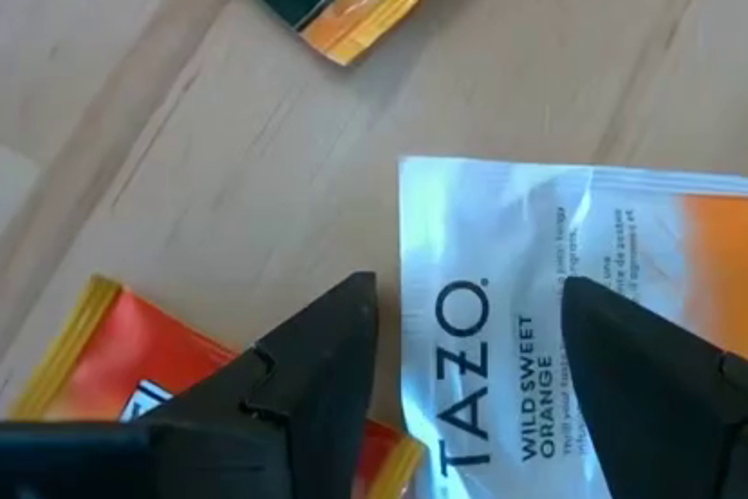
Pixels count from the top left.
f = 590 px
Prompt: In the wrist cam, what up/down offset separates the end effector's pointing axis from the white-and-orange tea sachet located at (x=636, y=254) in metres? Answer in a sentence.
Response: You need 0.007 meters up.

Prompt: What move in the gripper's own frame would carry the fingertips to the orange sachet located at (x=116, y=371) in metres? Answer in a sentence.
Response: The fingertips need to go 0.059 meters left, 0.000 meters down and 0.020 meters back.

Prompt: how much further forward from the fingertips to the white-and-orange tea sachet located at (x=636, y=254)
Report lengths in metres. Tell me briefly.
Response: Roughly 0.007 meters.

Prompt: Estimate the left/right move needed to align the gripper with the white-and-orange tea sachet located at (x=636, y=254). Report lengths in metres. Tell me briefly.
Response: For the white-and-orange tea sachet located at (x=636, y=254): 0.031 meters right.

